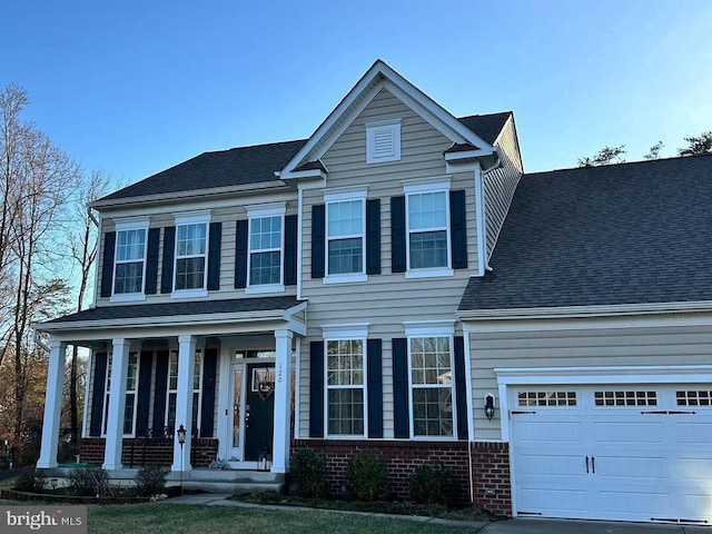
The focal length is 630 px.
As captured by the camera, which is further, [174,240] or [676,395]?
[174,240]

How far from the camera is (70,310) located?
93.6ft

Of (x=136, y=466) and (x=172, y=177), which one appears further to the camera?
(x=172, y=177)

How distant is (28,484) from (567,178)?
1366 cm

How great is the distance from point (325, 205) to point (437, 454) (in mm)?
5482

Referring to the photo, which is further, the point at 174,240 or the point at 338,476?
the point at 174,240

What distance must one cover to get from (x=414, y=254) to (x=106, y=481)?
7.15 meters

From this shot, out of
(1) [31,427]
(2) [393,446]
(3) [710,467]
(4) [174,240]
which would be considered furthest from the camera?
(1) [31,427]

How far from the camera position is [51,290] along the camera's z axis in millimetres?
26953

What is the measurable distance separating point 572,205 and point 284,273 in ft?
21.5

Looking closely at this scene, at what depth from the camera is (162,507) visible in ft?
32.3

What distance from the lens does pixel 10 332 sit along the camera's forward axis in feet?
84.5

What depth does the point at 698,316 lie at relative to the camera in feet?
31.8

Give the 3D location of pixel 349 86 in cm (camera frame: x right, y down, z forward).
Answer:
(-13, -385, 1338)

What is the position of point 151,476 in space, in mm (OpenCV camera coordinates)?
(-3669, 3769, 11273)

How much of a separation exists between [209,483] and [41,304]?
732 inches

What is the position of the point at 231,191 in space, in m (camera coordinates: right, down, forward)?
(-2.80, -1.70, 14.17)

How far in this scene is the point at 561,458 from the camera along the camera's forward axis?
10.1m

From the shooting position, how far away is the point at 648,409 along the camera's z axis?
32.4 feet

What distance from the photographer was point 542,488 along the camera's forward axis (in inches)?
398

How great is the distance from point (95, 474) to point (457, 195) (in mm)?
8597

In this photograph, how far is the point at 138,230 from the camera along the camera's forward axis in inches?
592

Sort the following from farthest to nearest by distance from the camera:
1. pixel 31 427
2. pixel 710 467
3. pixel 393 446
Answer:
pixel 31 427, pixel 393 446, pixel 710 467
